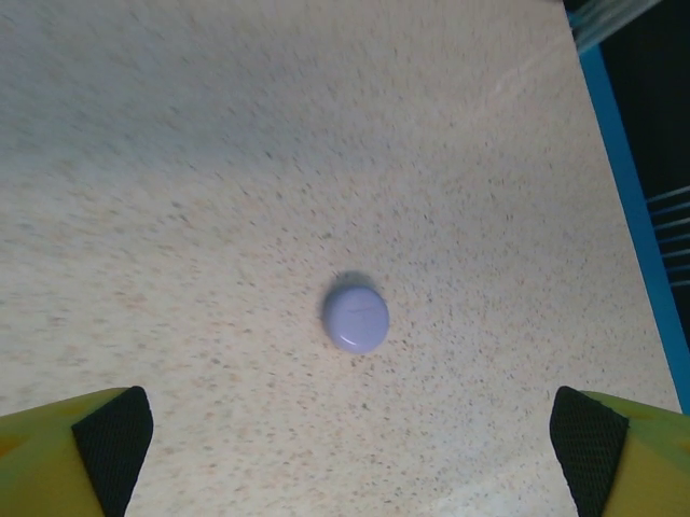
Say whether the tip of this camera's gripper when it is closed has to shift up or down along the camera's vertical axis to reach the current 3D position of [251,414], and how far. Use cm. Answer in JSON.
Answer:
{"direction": "down", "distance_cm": 6.7}

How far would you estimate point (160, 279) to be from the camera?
0.264m

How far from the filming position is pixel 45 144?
25.2 cm

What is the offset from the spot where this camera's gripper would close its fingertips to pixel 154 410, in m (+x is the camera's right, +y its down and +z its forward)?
(-0.114, 0.057, 0.154)

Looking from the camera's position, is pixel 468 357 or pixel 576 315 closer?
pixel 468 357

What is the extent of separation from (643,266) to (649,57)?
264 millimetres

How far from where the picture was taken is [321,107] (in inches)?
13.57

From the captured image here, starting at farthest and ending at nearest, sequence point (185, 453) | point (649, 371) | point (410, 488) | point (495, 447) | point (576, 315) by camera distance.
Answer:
point (649, 371) → point (576, 315) → point (495, 447) → point (410, 488) → point (185, 453)

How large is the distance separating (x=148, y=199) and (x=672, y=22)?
2.028ft

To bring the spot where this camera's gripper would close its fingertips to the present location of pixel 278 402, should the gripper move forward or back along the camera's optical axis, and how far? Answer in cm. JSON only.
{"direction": "forward", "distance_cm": 18.6}

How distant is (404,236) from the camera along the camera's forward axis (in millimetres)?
353

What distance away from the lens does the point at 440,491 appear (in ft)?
1.039

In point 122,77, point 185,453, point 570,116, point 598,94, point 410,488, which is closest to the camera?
point 185,453

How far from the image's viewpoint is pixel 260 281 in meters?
0.291

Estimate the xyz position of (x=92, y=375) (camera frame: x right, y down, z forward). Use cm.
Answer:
(-14.4, 6.7, 23.7)

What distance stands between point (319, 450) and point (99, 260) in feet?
0.614

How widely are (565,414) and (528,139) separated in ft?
1.395

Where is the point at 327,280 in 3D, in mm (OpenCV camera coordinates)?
(-13, 17, 313)

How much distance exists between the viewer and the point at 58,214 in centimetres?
24.7

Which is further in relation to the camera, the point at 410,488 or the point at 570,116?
the point at 570,116

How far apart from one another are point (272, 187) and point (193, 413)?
161 millimetres

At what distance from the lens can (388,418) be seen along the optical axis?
0.311m

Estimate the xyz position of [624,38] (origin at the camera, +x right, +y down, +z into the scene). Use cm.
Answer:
(36.7, -28.9, 54.5)

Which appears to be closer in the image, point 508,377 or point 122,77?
point 122,77

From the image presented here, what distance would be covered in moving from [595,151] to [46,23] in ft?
1.801

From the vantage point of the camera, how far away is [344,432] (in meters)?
0.294

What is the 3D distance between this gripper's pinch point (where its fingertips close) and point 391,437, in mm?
239
